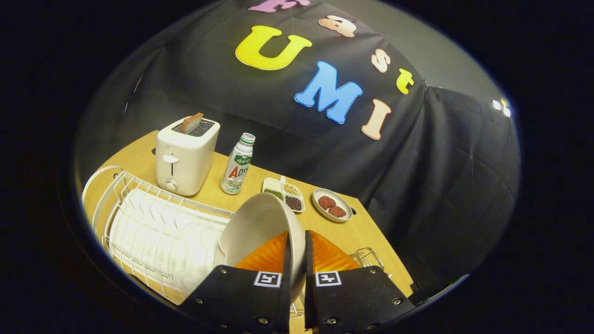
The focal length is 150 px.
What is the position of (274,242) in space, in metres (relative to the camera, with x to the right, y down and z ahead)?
(-0.021, 0.065, 0.110)

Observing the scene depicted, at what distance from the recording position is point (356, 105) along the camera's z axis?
29.89 inches

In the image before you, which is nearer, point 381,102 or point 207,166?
point 207,166

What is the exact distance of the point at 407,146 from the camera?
945mm

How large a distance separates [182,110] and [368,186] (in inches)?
50.23

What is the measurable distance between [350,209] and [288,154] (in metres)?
0.44

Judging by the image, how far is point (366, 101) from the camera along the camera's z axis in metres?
0.76

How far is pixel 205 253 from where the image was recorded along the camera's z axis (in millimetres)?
201

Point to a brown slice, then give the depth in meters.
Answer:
[191,123], 0.281 meters

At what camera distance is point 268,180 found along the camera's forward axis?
0.54m

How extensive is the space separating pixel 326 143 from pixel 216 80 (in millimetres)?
681

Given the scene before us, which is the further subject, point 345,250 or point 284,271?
point 345,250

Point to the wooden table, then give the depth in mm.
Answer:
(362, 232), 518 mm

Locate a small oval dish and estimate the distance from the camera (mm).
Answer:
[332,205], 576 mm

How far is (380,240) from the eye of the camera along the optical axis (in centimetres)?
50.1

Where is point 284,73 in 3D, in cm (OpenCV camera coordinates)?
(-7.8, -52.9, 56.2)

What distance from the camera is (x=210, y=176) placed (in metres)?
0.41

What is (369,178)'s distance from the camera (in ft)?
3.35

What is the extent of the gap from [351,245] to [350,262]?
41.6 cm

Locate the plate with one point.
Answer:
[260,227]
